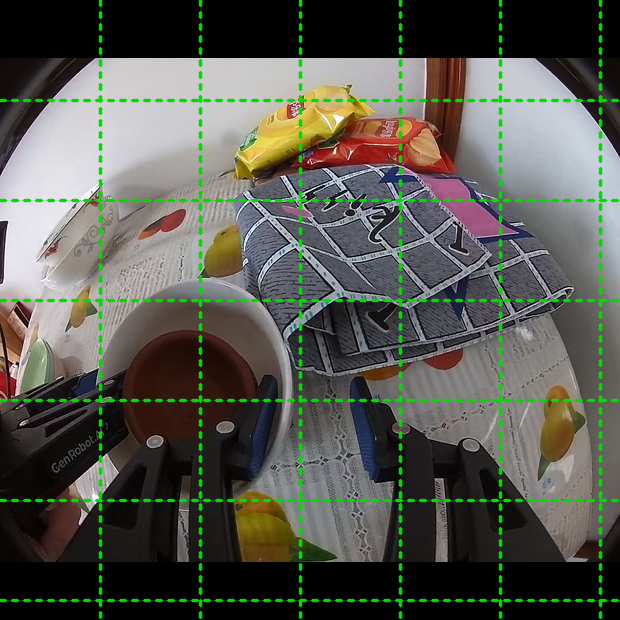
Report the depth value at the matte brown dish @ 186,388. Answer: 11.5 centimetres.
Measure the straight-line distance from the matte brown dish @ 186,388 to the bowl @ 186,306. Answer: 4.9 centimetres.
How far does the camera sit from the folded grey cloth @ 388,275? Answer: 14.7 centimetres.
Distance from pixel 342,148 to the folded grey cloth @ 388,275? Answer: 20.0 centimetres.
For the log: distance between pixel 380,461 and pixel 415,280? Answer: 11.8 centimetres.
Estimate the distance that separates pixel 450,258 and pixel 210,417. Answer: 18.9 centimetres.
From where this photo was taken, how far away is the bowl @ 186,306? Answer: 13.0 centimetres.
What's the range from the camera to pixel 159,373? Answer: 11.0 centimetres.
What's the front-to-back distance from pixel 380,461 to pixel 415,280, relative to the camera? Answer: 8.2 centimetres.
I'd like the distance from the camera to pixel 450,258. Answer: 15.2 centimetres.
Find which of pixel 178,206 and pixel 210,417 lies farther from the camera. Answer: Pixel 178,206.
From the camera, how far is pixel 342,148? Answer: 23.2 centimetres.
